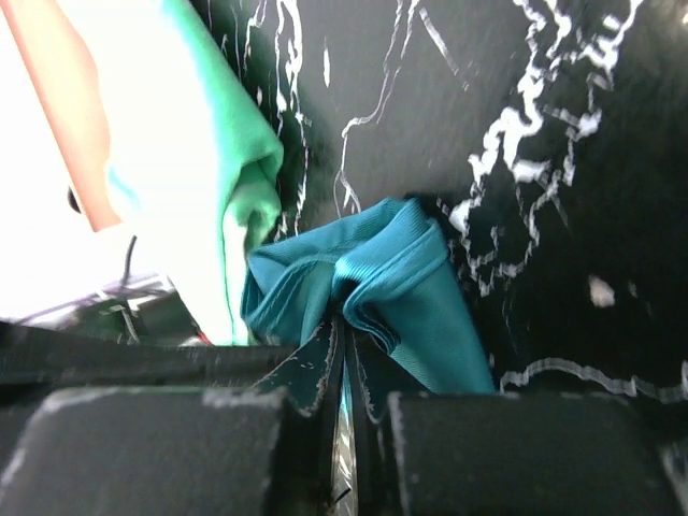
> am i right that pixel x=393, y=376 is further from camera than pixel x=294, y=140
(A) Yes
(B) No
B
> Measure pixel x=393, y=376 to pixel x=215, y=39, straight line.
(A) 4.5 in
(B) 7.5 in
B
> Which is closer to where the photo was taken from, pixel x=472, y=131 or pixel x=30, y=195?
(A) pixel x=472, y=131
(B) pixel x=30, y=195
A
